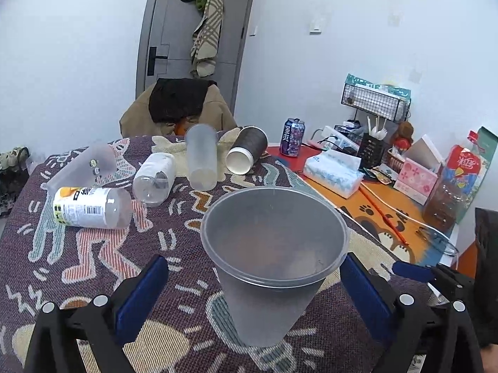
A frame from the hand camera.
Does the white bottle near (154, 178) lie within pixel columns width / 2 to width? no
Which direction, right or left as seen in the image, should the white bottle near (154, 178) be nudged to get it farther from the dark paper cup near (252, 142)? left
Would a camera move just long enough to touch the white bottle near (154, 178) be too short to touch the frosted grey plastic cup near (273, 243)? no
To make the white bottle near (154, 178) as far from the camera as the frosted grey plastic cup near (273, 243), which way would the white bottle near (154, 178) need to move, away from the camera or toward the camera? toward the camera
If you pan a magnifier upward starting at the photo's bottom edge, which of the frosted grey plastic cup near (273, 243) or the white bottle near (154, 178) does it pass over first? the frosted grey plastic cup
